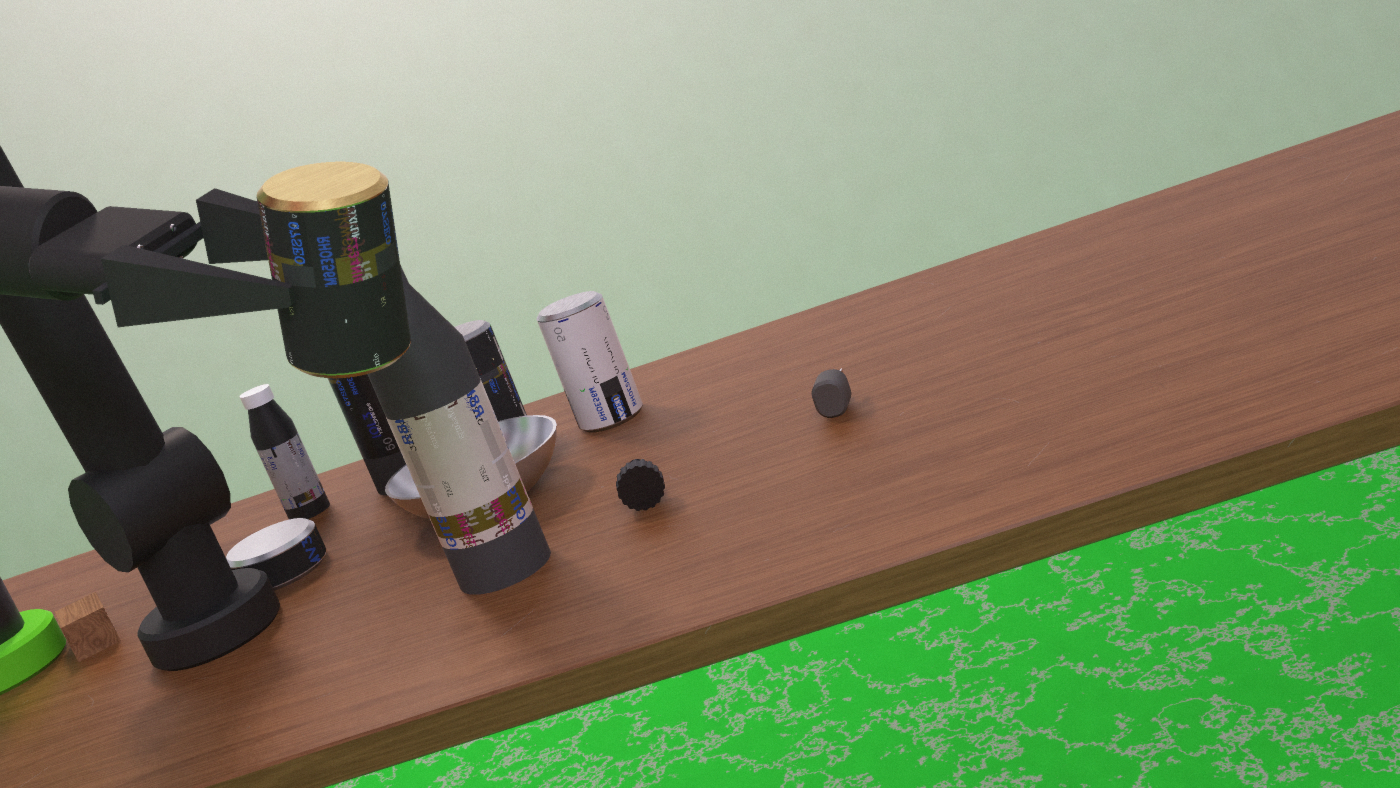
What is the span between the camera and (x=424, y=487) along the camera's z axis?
112.6cm

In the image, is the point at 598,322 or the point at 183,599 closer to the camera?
the point at 183,599

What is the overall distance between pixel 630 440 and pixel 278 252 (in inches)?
22.29

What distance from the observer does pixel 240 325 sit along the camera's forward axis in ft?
12.22

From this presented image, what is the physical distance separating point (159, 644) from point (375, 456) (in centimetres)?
30.9

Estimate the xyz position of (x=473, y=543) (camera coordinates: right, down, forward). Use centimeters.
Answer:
(-17.1, 11.3, 113.0)

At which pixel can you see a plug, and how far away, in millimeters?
(831, 393), 1237 millimeters

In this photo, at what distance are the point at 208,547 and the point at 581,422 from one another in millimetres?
368

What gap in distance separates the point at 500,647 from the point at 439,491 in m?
0.14

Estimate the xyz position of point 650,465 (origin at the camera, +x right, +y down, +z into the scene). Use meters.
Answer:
(-0.039, 0.057, 1.189)

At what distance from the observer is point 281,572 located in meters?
1.31

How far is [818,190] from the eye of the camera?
3389 millimetres

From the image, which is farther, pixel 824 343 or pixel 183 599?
pixel 824 343

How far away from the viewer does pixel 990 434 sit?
1.10 m

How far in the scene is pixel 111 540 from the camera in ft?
3.89

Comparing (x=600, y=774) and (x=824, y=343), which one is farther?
(x=600, y=774)

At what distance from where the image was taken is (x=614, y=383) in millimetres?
1412

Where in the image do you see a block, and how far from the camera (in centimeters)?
(87,626), 131.4 centimeters

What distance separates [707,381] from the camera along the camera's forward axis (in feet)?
4.79
